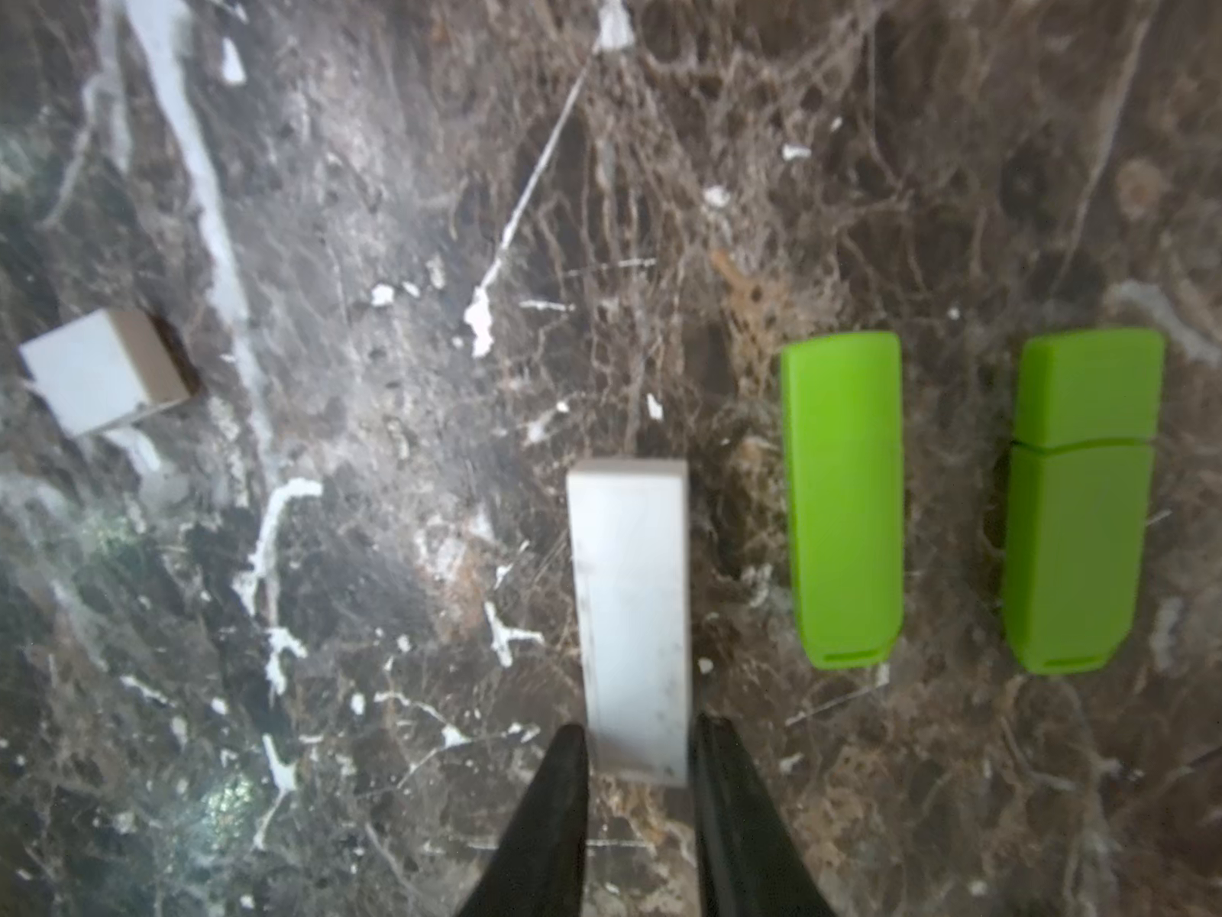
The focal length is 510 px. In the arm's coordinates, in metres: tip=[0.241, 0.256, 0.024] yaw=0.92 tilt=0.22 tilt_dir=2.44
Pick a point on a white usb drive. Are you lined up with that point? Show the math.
White usb drive: pixel (631, 612)
Spot straight below the gripper: (647, 748)
Gap right in the image ≈ -0.003 m
Gap up in the image ≈ 0.029 m
Image right, in the arm's axes = (cos(yaw), sin(yaw)) = (cos(0.92), sin(0.92)) = (0.606, 0.796)
Image up, in the arm's axes = (-sin(yaw), cos(yaw)) = (-0.796, 0.606)
Move = gap right × image right + gap up × image up = -0.003 × (0.606, 0.796) + 0.029 × (-0.796, 0.606) = (-0.025, 0.015) m
Goal = tip + move = (0.241, 0.256) + (-0.025, 0.015) = (0.216, 0.271) m
Distance to move = √((-0.025)² + 0.015²) = 0.029 m
Lined up (within 0.02 m)? 0.029 ≥ 0.02, so no
